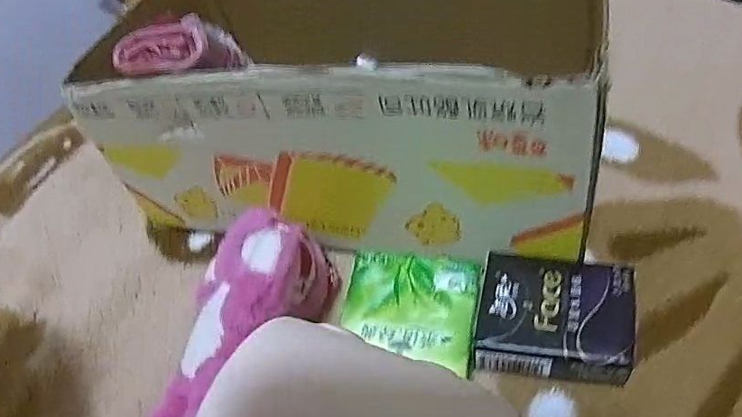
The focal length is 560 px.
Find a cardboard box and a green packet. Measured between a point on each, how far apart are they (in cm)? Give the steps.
Cardboard box: at (463, 145), depth ≈ 18.7 cm
Green packet: at (407, 304), depth ≈ 21.5 cm
Difference across the image ≈ 5.9 cm
Depth difference = 21.5 - 18.7 = 2.8 cm
Distance = √(difference across the image² + depth difference²) = √(5.9² + 2.8²) = 6.5 cm
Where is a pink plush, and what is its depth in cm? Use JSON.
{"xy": [267, 268], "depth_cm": 20.6}
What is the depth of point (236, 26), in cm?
34.3
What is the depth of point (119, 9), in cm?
117.9
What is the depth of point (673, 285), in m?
0.220
